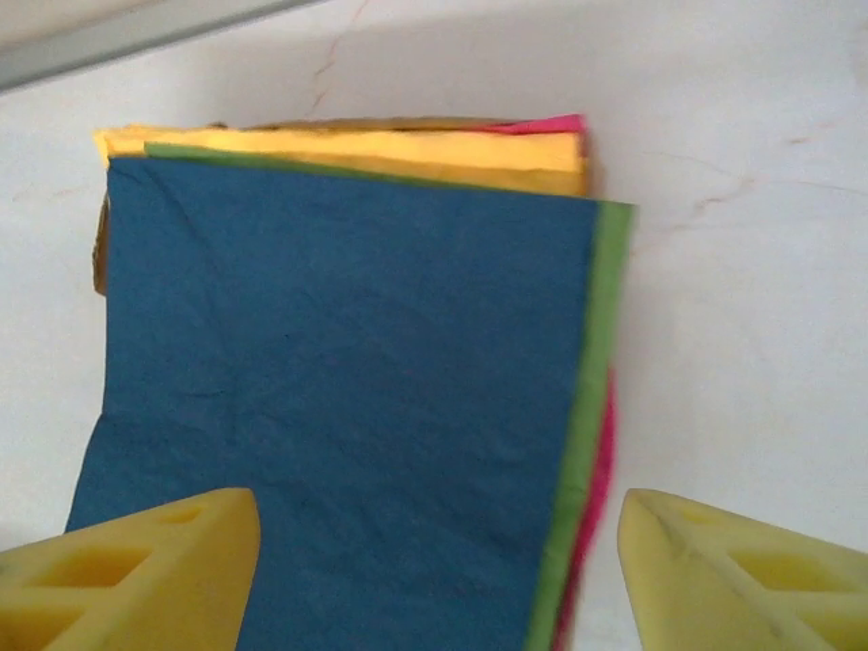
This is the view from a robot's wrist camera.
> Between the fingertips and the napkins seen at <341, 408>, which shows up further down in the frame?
In the frame, the fingertips appear further down.
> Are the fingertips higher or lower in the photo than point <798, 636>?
The fingertips are higher in the photo.
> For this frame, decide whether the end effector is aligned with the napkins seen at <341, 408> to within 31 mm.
no
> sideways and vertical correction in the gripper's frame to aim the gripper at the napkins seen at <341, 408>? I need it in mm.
Go 35 mm left and 41 mm down.
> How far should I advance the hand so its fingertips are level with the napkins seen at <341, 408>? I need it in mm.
Around 89 mm forward.
